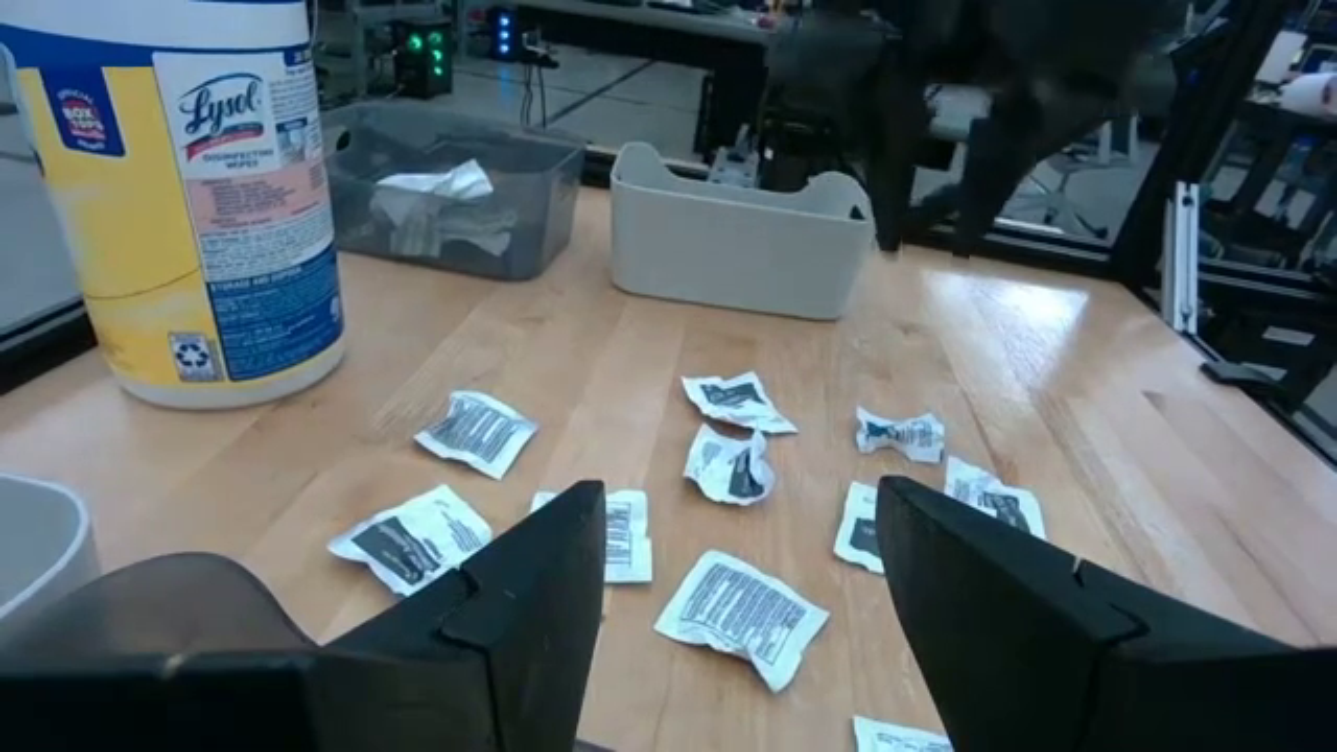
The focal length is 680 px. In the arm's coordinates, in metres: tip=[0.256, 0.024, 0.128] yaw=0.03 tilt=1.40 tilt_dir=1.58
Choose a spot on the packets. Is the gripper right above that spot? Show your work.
Packets: at (736, 613)
Where the gripper would land: below the picture
Error right in the picture ≈ 0.032 m
Error up in the picture ≈ 0.097 m
Picture right, in the arm's axes = (cos(yaw), sin(yaw)) = (cos(0.03), sin(0.03)) = (1.000, 0.030)
Picture up, in the arm's axes = (-sin(yaw), cos(yaw)) = (-0.030, 1.000)
Move = error right * picture right + error up * picture up = 0.032 * (1.000, 0.030) + 0.097 * (-0.030, 1.000) = (0.029, 0.098) m
New position = tip + move = (0.256, 0.024) + (0.029, 0.098) = (0.285, 0.122) m
Length of the move = sqrt(0.029^2 + 0.098^2) = 0.102 m
Lined up (within 0.02 m)? 0.102 >= 0.02, so no
